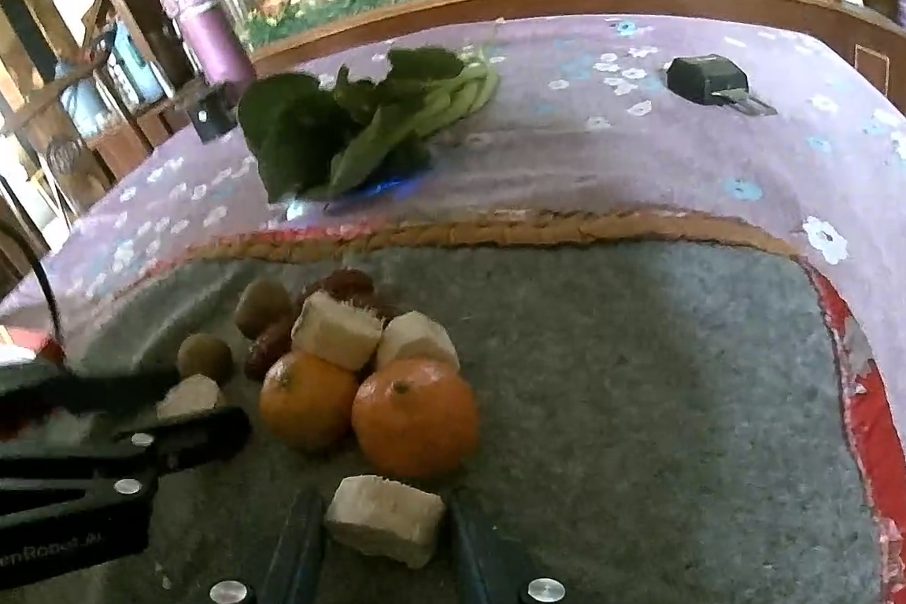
Prompt: Point to a pale block, then give the depth in centimeters.
Response: x=386, y=520, 11.2 centimetres

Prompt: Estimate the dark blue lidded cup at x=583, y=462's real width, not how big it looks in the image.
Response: not visible

